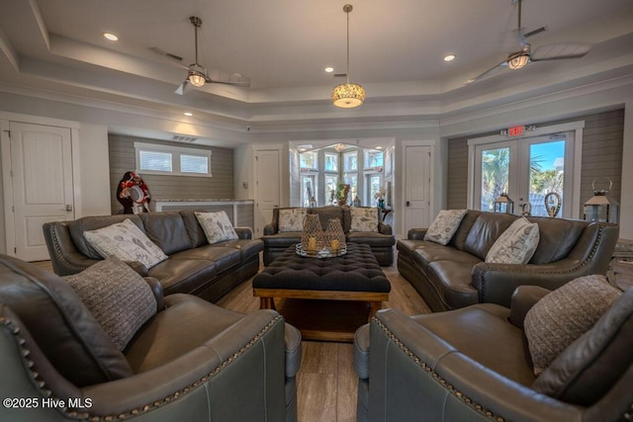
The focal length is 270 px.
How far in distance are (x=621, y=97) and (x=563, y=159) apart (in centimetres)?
113

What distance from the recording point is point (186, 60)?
14.1 ft

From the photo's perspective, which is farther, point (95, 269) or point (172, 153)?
point (172, 153)

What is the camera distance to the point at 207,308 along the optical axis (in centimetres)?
142

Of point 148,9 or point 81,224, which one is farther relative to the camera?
point 148,9

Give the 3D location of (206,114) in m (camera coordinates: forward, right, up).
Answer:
(5.50, -2.26, 1.98)

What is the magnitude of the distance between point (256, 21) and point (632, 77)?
208 inches

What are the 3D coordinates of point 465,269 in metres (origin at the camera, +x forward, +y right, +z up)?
(2.22, 1.23, -0.48)

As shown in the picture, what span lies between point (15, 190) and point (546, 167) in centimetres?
893

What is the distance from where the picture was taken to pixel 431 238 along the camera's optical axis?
11.4 feet

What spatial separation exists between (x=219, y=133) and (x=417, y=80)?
4.32 m

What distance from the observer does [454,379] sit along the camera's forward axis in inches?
28.5

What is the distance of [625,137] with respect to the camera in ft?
12.9

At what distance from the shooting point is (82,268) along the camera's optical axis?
6.75ft

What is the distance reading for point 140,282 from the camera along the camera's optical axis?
1296 mm

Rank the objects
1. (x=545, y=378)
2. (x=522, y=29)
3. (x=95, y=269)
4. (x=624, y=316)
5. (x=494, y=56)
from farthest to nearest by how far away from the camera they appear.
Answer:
(x=494, y=56) > (x=522, y=29) > (x=95, y=269) > (x=545, y=378) > (x=624, y=316)

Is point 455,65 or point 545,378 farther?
point 455,65

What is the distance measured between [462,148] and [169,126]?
6267 mm

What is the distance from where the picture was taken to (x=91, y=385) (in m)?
0.68

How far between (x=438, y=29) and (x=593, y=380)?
13.5 ft

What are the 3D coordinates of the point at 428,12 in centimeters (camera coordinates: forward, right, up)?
(318, 133, 235)

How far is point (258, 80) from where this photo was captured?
5.04 metres

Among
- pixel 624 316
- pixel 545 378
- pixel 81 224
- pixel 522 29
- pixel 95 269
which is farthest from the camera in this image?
pixel 522 29
